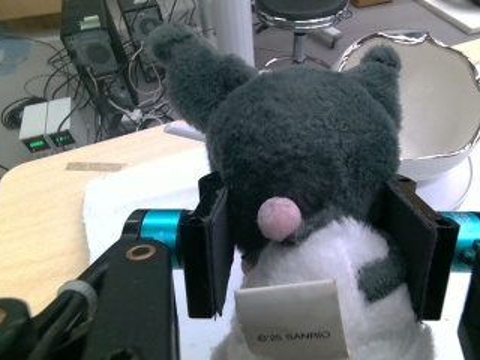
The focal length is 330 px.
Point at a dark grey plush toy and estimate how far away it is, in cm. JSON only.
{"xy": [299, 123], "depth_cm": 7.9}
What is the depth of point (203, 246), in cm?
7.3
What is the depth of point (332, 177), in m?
0.08
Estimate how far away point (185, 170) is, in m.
0.33
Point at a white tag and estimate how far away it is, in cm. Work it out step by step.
Pixel: (290, 318)
Opposite edges: (242, 329), (341, 318)
Apparent size = √((341 − 242)² + (329 − 318)²) = 100 px
True size ≈ 2.0 cm
Distance = focal length × true size ÷ apparent size = 330 × 2.0 ÷ 100 = 6.6 cm
